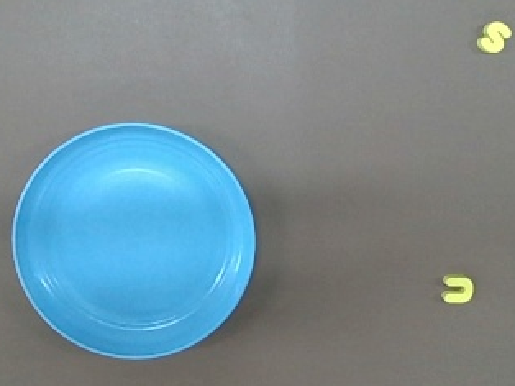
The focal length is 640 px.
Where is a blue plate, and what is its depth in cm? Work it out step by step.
Pixel: (133, 242)
Edge pixels: (12, 241), (255, 241)
Span in the image = 255 - 12 = 243 px
Actual span ≈ 19.9 cm
Depth = focal length × actual span / span in the image = 640 × 19.9 / 243 = 52.4 cm
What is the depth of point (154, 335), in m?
0.541
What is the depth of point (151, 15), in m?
0.516
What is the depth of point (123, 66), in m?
0.523
